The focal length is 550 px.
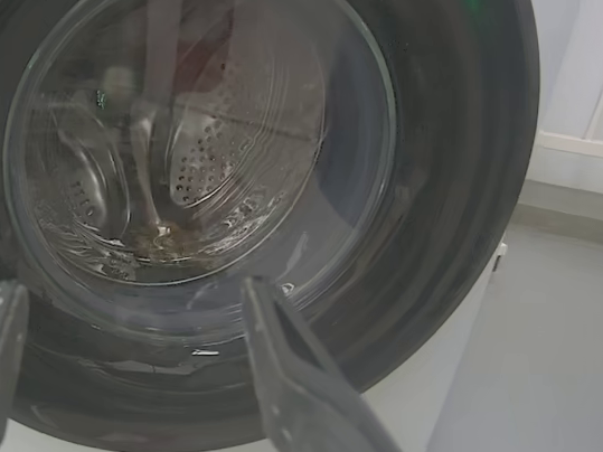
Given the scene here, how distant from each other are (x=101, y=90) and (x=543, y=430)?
35.04 inches

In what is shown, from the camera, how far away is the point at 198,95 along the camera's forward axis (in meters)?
0.451

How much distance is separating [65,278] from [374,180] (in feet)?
0.892

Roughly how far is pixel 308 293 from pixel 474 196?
15.6cm

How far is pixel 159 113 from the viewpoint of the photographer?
446 mm

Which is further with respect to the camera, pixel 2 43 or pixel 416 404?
pixel 416 404

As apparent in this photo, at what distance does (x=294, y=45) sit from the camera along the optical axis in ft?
1.443

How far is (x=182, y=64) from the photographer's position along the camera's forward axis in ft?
1.405

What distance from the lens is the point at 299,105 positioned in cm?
48.2

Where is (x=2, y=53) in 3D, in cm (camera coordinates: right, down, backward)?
(-19.1, -11.6, -32.9)

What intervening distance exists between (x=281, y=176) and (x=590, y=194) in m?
1.640

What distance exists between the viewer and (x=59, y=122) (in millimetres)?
399

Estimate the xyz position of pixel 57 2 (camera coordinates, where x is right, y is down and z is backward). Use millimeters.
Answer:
(-154, -146, -335)

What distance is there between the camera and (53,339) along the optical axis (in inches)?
16.39

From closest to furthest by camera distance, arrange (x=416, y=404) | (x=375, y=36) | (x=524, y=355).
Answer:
(x=375, y=36) → (x=416, y=404) → (x=524, y=355)

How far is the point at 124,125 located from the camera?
1.432ft

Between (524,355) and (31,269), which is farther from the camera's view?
(524,355)

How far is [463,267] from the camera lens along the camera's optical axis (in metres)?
0.517

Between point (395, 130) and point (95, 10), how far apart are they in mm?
245

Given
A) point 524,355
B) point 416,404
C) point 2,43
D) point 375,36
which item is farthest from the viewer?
point 524,355

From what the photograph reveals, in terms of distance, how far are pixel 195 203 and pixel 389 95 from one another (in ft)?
0.595

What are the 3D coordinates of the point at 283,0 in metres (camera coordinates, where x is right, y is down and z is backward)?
(-0.014, -0.159, -0.407)
